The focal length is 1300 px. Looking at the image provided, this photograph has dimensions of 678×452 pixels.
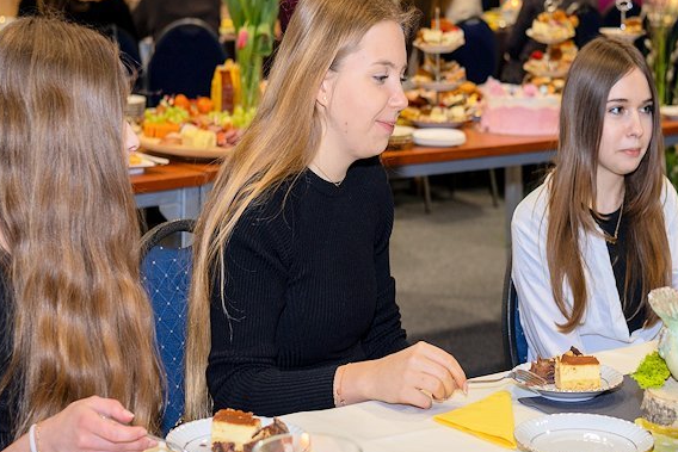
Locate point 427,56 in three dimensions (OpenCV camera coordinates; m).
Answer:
(0.31, -0.59, 4.51)

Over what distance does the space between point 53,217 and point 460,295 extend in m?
3.20

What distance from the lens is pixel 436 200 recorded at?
250 inches

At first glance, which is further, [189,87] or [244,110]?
[189,87]

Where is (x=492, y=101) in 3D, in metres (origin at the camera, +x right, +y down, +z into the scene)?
(0.48, -0.39, 4.05)

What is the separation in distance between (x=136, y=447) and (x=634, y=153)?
133 centimetres

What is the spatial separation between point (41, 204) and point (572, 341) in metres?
1.12

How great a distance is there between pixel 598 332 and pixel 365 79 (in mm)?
742

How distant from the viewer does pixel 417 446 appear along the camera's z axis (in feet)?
5.27

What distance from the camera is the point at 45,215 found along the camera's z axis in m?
1.70

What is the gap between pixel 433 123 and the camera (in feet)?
13.1

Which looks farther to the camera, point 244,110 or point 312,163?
point 244,110

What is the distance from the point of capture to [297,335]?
6.69 feet

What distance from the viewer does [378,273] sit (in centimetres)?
224

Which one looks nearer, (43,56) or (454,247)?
(43,56)

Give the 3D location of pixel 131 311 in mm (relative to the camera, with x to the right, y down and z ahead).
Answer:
(-285, 118, 1792)

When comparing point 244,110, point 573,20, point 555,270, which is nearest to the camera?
point 555,270

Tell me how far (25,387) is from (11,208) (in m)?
0.24

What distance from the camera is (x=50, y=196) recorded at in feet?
5.59

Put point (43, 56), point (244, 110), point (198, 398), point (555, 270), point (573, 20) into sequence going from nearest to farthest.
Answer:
point (43, 56)
point (198, 398)
point (555, 270)
point (244, 110)
point (573, 20)

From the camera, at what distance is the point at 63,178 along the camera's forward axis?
1.71 meters

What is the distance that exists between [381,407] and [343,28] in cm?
62

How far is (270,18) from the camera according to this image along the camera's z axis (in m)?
4.20
